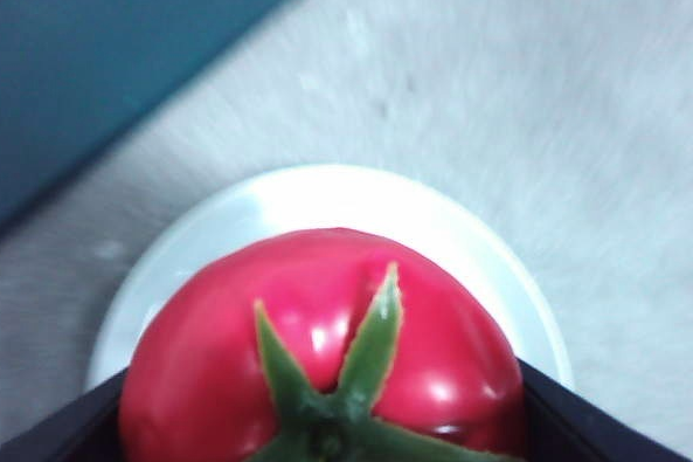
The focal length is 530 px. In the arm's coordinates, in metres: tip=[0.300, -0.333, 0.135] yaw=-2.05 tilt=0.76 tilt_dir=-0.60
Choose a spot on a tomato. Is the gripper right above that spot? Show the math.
Tomato: pixel (324, 379)
Going straight down, the gripper lands at: (332, 366)
Error right in the picture ~ -0.005 m
Error up in the picture ~ -0.007 m
Picture right, in the arm's axes = (cos(yaw), sin(yaw)) = (cos(-2.05), sin(-2.05)) = (-0.461, -0.887)
Picture up, in the arm's axes = (-sin(yaw), cos(yaw)) = (0.887, -0.461)
Move = error right * picture right + error up * picture up = -0.005 * (-0.461, -0.887) + (-0.007) * (0.887, -0.461) = (-0.004, 0.008) m
Target = tip + move = (0.300, -0.333) + (-0.004, 0.008) = (0.296, -0.325) m
Length of the move = sqrt((-0.004)**2 + 0.008**2) = 0.009 m
Lined up (within 0.02 m)? 0.009 < 0.02, so yes
